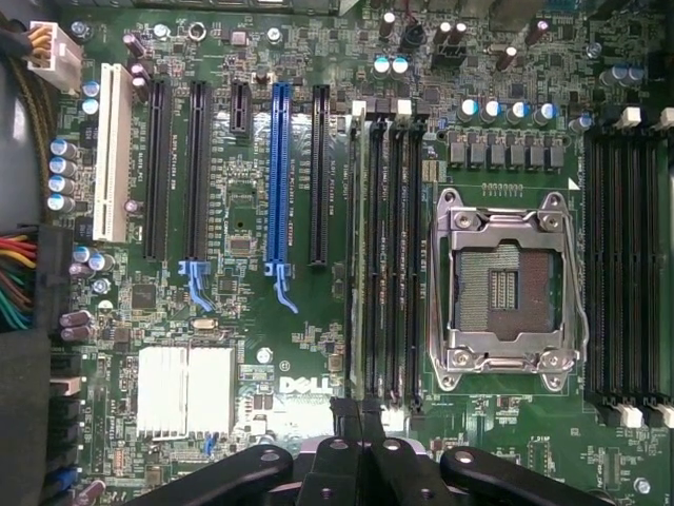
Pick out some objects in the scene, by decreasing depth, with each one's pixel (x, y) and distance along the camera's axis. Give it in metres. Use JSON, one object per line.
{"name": "green computer motherboard", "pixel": [282, 255], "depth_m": 0.204}
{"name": "white plastic power connector", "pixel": [63, 66], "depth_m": 0.196}

